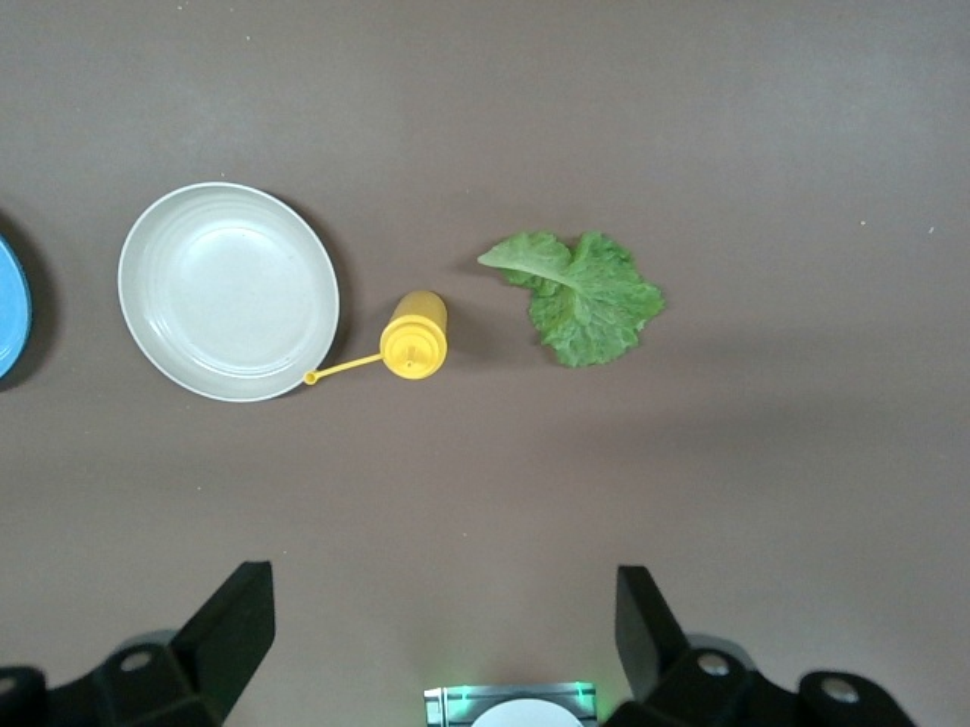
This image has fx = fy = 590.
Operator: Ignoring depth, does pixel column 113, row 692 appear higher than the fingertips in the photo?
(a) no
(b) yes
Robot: a
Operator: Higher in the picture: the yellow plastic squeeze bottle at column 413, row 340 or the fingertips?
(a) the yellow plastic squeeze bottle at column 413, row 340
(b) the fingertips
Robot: a
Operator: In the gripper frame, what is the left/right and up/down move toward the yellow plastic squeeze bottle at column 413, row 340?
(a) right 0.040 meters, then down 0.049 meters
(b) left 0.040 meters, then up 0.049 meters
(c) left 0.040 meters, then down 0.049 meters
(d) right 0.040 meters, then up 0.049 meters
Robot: b
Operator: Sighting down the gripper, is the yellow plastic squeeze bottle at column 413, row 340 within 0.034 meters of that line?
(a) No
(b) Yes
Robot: a
